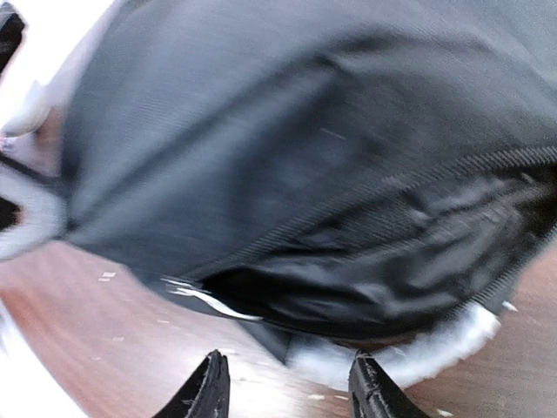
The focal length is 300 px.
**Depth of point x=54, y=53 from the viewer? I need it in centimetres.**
approx. 46.3 centimetres

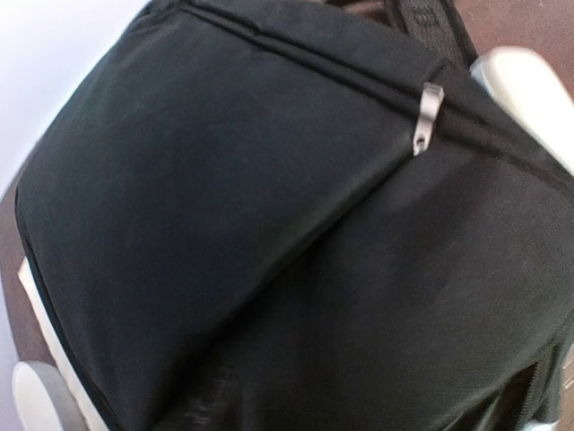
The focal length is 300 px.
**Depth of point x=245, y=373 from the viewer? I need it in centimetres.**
approx. 11.5 centimetres

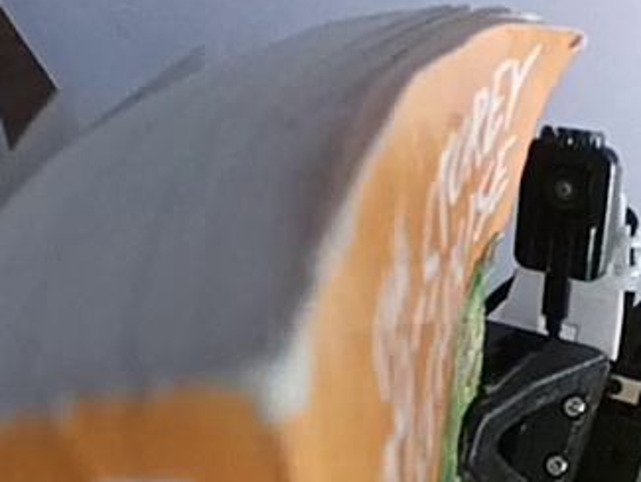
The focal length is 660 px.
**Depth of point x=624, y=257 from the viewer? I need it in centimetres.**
approx. 23.6 centimetres

